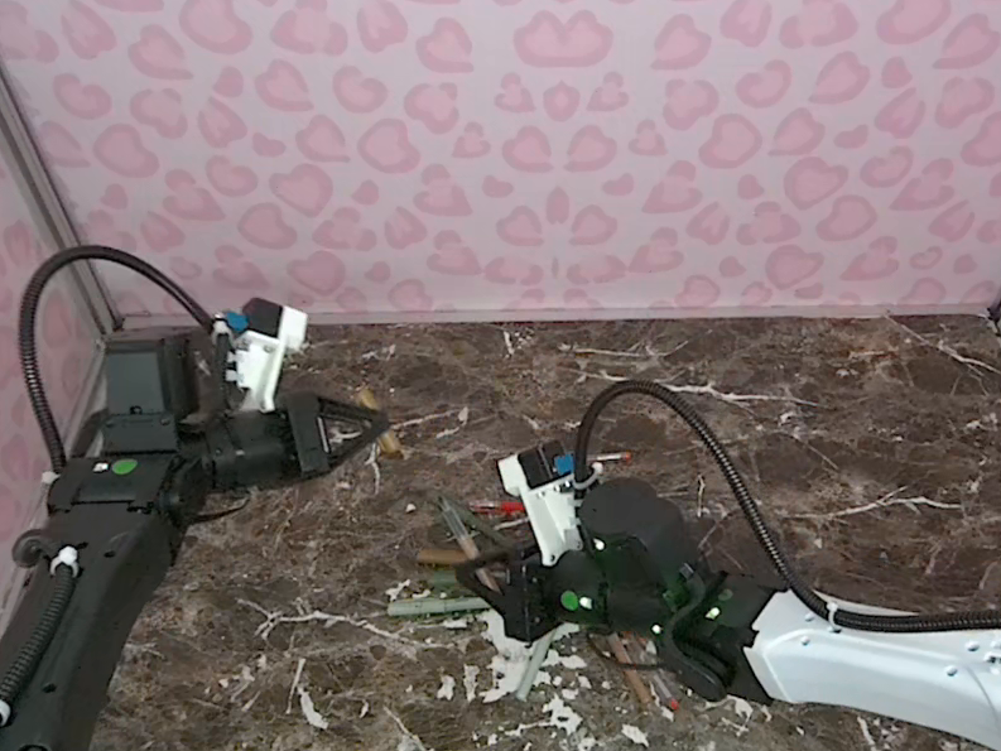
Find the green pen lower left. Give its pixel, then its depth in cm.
(423, 605), 96.3 cm
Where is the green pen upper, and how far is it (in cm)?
(519, 547), 75.4 cm
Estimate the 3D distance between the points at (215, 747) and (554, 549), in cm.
40.0
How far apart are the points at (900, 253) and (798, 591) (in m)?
0.748
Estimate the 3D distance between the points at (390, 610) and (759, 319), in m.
0.609
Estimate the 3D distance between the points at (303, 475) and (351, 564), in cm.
32.9
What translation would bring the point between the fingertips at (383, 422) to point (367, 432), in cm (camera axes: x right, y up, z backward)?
-1.0, -0.8, 2.1
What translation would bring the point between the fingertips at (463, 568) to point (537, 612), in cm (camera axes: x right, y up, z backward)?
6.1, -1.9, 8.4
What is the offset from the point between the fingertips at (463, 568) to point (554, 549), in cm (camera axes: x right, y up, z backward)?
7.5, 2.8, 7.4
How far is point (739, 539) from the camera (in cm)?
102.1
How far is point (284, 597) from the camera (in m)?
0.983
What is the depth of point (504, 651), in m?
0.939
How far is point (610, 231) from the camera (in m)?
1.170
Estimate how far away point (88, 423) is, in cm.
64.3
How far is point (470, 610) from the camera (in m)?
0.968
